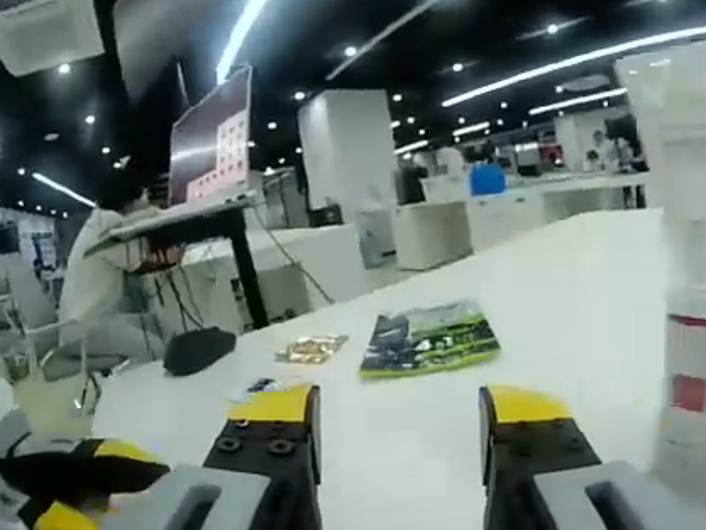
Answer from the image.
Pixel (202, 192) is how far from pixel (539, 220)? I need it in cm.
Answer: 241.2
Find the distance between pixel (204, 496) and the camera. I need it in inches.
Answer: 2.3
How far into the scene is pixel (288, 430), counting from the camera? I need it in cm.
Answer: 8.8
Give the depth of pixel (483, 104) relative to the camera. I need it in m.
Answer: 4.481
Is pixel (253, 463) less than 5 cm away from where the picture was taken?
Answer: No.
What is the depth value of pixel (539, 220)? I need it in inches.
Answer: 93.9
